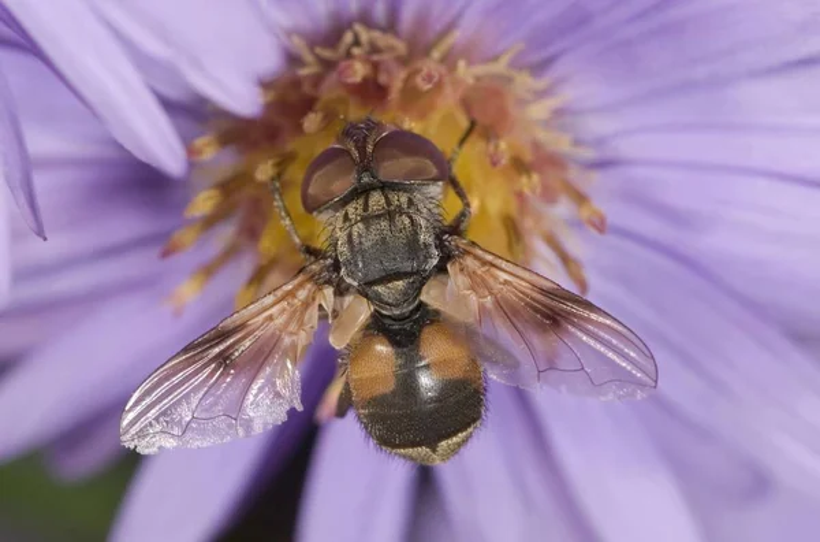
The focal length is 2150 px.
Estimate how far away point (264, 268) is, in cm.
6.7
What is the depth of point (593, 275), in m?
0.070
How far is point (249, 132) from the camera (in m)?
0.065
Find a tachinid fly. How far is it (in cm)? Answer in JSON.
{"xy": [388, 320], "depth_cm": 5.7}
